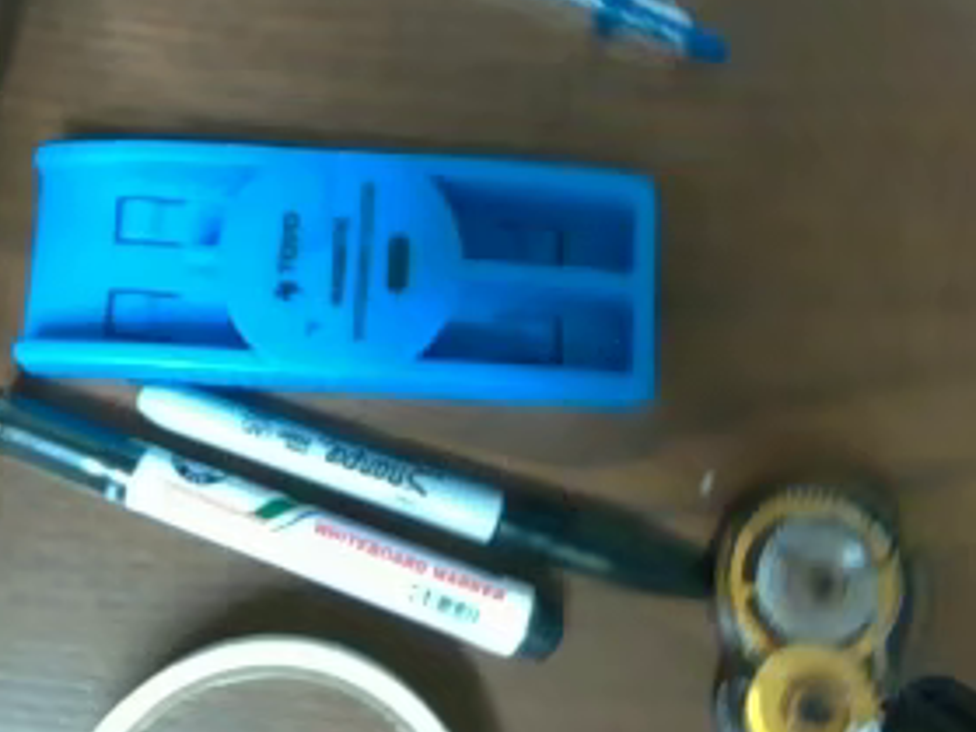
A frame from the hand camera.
Which vertical line of a 3x3 composition grid lies closer to the blue tape dispenser: left or right?
left
If the photo were mistakenly rotated 180 degrees and then flipped left-to-right, which side of centre would the blue tape dispenser be on, left or right?
left
